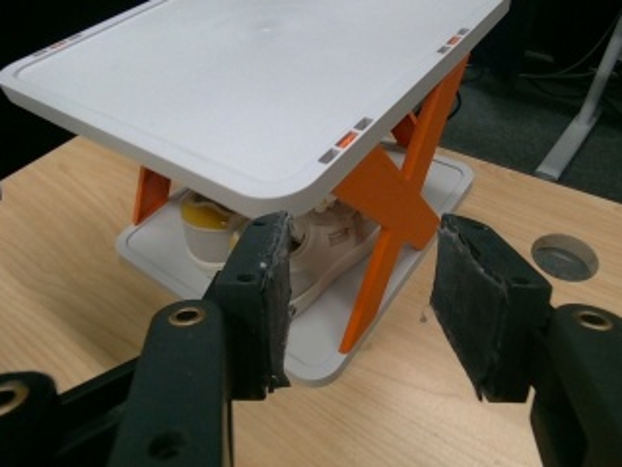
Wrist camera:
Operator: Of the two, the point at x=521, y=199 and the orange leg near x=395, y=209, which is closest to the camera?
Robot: the orange leg near x=395, y=209
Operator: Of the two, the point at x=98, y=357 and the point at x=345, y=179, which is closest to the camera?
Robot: the point at x=345, y=179
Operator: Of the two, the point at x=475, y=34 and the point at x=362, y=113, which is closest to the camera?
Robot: the point at x=362, y=113
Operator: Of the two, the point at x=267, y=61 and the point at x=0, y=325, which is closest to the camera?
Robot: the point at x=267, y=61
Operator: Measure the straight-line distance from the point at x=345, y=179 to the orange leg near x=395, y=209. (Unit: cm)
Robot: 6.5cm
